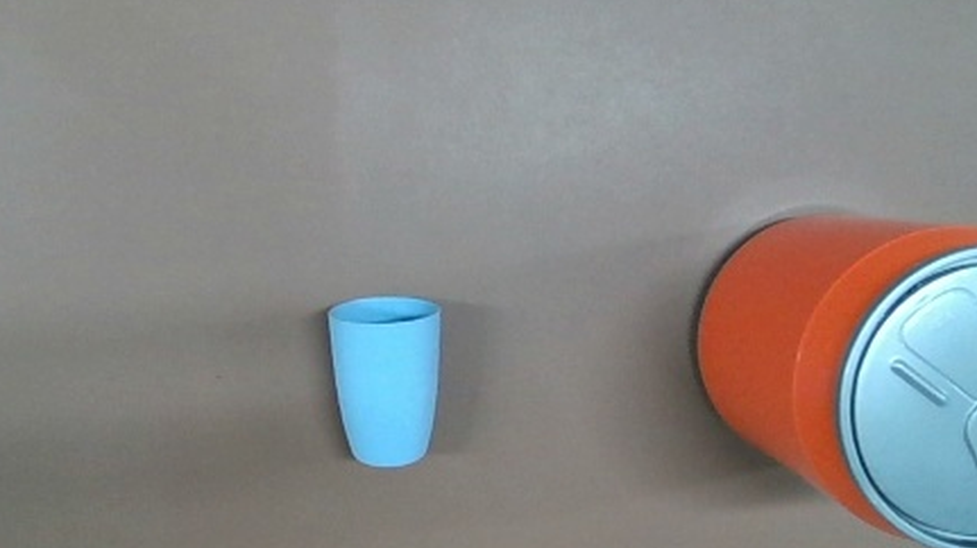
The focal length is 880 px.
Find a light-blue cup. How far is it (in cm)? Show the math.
Location: (381, 336)
Opposite edges: (385, 297), (385, 467)
Span in the image = 467 - 297 = 170 px
True span ~ 12.1 cm
Distance from the camera = focal length * true span / span in the image = 880 * 12.1 / 170 = 62.6 cm
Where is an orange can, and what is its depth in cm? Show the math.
Location: (937, 370)
Opposite edges: (908, 536), (931, 224)
Span in the image = sqrt((931 - 908)**2 + (536 - 224)**2) = 313 px
True span ~ 16.7 cm
Distance from the camera = focal length * true span / span in the image = 880 * 16.7 / 313 = 47.0 cm
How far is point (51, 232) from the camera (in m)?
0.64
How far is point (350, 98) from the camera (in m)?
0.63
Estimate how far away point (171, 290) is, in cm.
64.8
